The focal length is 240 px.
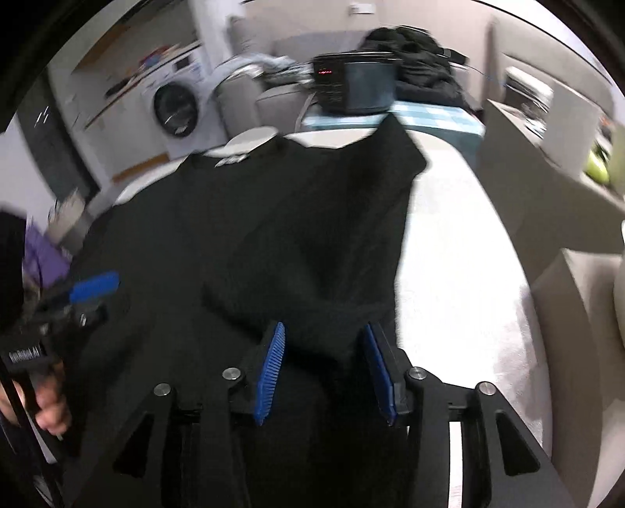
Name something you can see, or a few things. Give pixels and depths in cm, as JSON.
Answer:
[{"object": "white tabletop", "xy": [461, 250], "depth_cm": 19.6}]

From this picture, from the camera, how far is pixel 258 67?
42.87 inches

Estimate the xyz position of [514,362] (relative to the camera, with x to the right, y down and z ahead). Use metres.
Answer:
(0.148, 0.072, 0.128)

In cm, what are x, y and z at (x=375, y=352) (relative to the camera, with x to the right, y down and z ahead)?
(2.1, 3.2, 8.7)

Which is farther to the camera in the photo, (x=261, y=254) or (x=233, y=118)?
(x=233, y=118)

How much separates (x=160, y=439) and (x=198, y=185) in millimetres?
352

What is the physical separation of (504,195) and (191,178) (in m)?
0.569

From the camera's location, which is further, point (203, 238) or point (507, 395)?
point (203, 238)

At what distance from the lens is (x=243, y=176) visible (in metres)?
0.301

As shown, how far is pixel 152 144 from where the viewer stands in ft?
5.559

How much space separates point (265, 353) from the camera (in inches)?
3.21

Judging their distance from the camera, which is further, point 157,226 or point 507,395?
point 157,226

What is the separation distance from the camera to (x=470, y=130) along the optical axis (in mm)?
573

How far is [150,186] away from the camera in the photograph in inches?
13.92

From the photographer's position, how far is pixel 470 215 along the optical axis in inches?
8.69

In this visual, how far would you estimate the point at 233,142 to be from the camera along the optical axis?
1.171 meters

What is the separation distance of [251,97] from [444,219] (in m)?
1.506

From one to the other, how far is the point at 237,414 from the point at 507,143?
0.550 m
